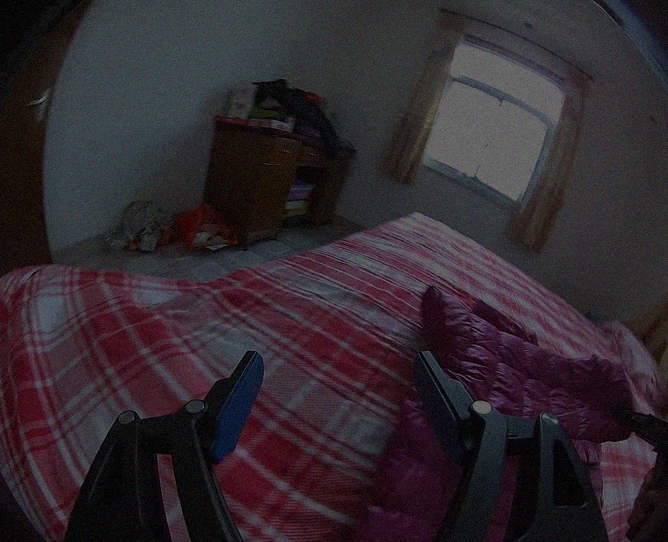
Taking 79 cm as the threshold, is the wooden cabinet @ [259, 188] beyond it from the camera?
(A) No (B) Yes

(B)

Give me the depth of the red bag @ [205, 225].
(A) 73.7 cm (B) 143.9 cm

(B)

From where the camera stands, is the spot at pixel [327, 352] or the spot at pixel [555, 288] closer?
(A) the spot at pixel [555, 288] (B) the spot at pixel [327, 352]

(B)

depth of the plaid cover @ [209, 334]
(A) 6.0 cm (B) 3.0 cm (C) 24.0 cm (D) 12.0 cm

(C)

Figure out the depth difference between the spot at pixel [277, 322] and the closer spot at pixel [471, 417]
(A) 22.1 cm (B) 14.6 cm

(A)

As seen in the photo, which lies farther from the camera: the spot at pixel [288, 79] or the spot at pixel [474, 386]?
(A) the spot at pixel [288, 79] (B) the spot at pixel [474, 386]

(A)

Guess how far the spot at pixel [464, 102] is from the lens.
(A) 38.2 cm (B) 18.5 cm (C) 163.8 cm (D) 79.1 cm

(C)

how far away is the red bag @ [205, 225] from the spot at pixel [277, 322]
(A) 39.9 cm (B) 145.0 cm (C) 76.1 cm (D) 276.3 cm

(B)

